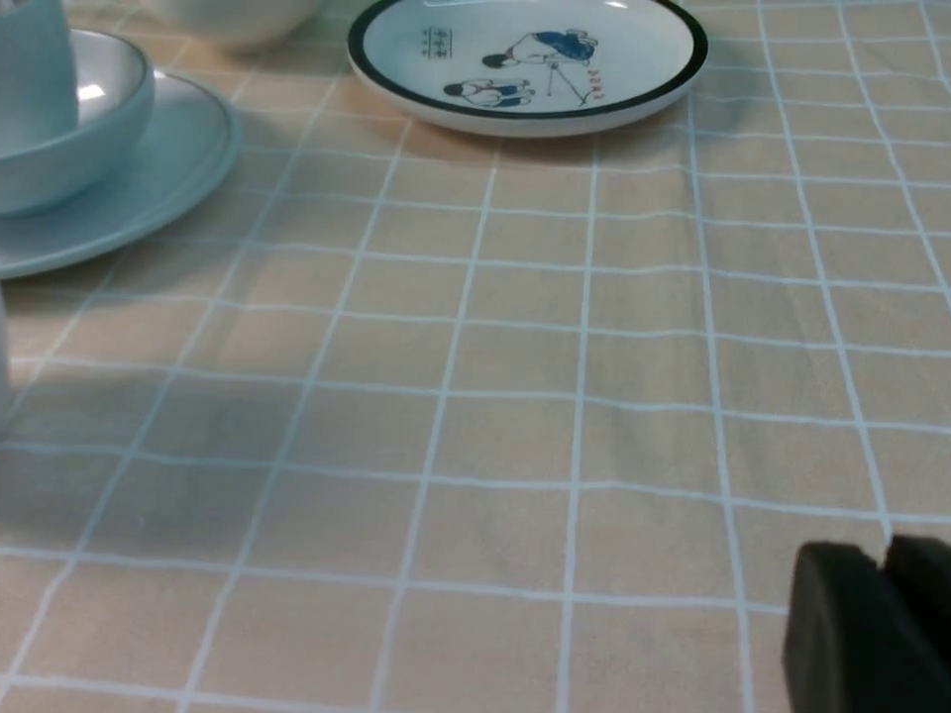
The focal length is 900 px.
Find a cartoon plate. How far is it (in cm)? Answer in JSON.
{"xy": [497, 67], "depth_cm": 49.6}
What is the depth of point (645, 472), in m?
0.292
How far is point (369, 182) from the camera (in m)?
0.417
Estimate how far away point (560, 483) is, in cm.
28.8
